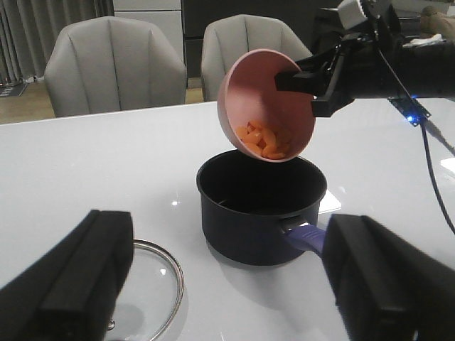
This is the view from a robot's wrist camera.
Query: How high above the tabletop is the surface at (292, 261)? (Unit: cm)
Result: Measured up from the tabletop, the surface at (292, 261) is at 0 cm.
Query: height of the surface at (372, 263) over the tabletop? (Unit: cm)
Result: The surface at (372, 263) is 27 cm above the tabletop.
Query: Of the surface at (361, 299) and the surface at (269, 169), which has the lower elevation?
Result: The one that's lower is the surface at (269, 169).
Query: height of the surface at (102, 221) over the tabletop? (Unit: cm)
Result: The surface at (102, 221) is 27 cm above the tabletop.
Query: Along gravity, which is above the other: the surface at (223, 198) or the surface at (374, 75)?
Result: Of the surface at (223, 198) and the surface at (374, 75), the surface at (374, 75) is higher.
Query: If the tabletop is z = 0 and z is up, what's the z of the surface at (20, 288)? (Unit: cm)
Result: Measured up from the tabletop, the surface at (20, 288) is at 27 cm.
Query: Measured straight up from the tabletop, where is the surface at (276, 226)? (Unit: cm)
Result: The surface at (276, 226) is 7 cm above the tabletop.
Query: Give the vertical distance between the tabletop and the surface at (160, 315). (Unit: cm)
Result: Relative to the tabletop, the height of the surface at (160, 315) is 0 cm.
